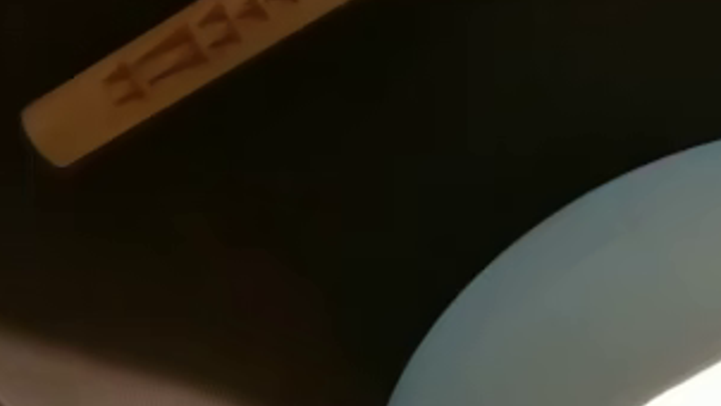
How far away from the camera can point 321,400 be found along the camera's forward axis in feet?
0.342

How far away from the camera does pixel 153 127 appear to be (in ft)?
0.294

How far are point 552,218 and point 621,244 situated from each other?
0.011m

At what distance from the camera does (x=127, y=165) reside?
9.1 cm

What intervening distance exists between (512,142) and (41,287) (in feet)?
0.200

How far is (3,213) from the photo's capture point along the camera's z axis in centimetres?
9.2

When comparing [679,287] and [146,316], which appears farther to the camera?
[146,316]

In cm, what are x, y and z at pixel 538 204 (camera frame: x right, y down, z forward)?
(2.1, 0.0, 9.4)

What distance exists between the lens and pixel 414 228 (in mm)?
95

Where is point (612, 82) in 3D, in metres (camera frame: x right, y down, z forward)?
(0.028, -0.013, 0.090)

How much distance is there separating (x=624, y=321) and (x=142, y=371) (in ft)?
0.204

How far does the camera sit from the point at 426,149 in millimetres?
92

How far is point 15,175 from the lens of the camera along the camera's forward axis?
0.090m

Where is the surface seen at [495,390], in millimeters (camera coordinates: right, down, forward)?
(14, 20, 80)

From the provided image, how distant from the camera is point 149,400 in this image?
10.3 cm

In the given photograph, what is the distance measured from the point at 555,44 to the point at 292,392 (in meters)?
0.055

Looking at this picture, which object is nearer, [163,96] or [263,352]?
[163,96]

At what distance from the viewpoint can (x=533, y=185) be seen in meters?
0.093
